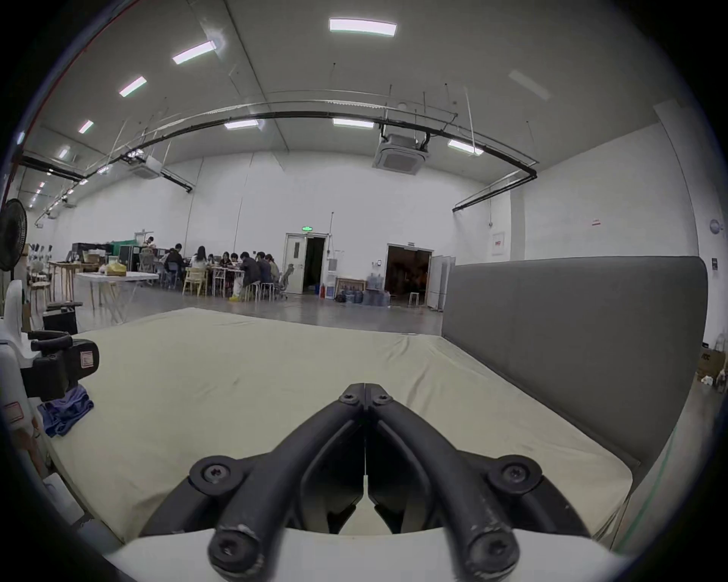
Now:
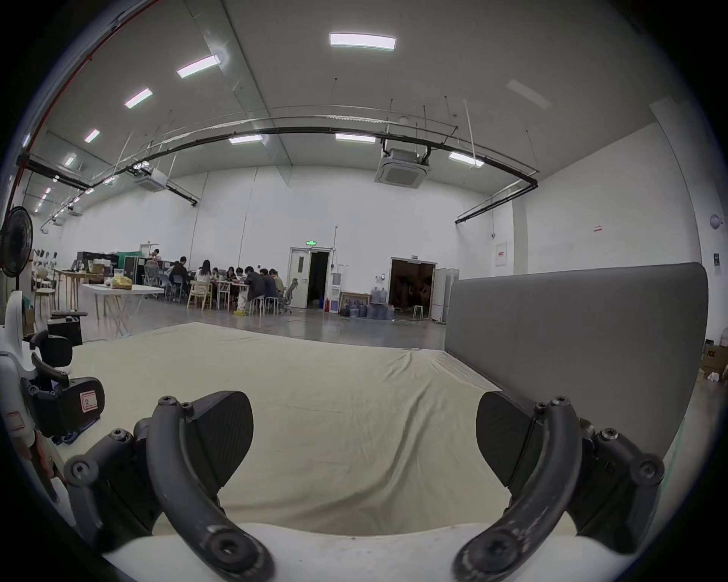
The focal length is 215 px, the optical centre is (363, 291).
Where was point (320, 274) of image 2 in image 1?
[316, 260]
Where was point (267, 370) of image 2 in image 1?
[265, 353]
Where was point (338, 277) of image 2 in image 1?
[334, 262]
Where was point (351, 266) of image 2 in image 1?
[346, 252]
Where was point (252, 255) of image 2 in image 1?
[248, 241]
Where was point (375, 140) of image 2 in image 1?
[374, 125]
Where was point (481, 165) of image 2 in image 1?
[480, 153]
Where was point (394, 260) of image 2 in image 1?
[390, 247]
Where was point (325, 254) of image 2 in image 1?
[321, 239]
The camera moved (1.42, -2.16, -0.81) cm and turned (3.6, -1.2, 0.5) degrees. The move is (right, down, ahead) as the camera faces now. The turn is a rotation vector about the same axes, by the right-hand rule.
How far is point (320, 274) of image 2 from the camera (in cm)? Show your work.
Match in image 1: (316, 260)
Lens distortion: small
Without the rotation = (316, 260) rotated by (-3.6, 1.2, -0.5) degrees = (321, 274)
Shift in x = 321 - 320 = 1 px, too small to triangulate
Estimated depth ≈ 750.6 cm
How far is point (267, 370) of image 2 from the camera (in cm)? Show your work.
Match in image 1: (265, 353)
Lens distortion: too large to triangulate
Estimated depth ≈ 84.2 cm
